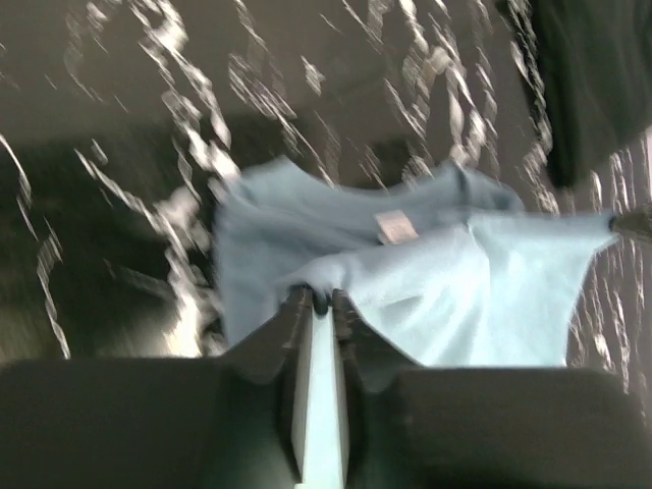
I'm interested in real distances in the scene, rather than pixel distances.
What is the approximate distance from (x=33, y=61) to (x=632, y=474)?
8.63 inches

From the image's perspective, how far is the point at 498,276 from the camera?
0.27 m

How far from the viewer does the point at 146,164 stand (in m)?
0.19

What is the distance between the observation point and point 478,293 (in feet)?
0.84

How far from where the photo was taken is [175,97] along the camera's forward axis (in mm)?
195

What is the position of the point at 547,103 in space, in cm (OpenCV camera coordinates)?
(21.2, -14.0, 37.9)

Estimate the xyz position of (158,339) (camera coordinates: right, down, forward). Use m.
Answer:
(-0.084, 0.045, 0.196)

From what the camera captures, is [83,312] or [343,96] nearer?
[83,312]

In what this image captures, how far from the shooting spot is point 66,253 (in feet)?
0.57

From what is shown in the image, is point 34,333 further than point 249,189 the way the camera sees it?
No

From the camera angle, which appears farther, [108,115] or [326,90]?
[326,90]

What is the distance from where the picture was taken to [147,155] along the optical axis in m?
0.19

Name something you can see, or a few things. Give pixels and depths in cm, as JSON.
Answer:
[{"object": "shirt", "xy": [479, 295], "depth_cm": 25.9}]

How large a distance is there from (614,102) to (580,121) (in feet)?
0.26

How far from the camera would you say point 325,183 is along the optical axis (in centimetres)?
24.5

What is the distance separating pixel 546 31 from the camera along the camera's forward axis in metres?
0.36

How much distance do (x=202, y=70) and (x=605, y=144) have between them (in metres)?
0.43

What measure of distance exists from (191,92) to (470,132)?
22.0 centimetres
